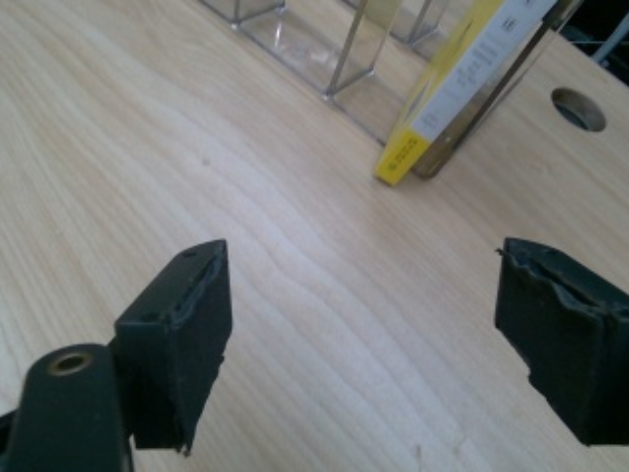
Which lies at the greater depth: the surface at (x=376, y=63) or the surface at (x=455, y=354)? That's the surface at (x=376, y=63).
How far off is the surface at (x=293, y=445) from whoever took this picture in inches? The camera is 6.4 inches from the surface at (x=293, y=445).
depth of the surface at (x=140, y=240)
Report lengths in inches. It's roughly 7.5 inches from the lens.
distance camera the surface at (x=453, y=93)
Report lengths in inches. Somewhere near 7.1 inches.
